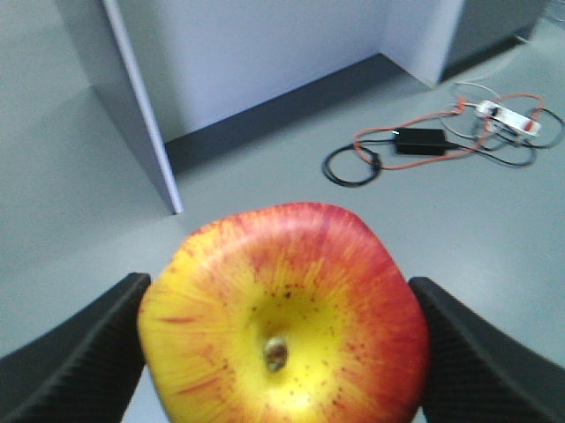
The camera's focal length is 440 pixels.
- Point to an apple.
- (283, 307)
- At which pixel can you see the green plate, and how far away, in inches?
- Not in the image.
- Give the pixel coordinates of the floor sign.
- No floor sign in this image.
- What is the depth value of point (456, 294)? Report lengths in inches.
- 42.1in.
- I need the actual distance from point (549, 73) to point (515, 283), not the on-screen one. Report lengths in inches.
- 43.6in.
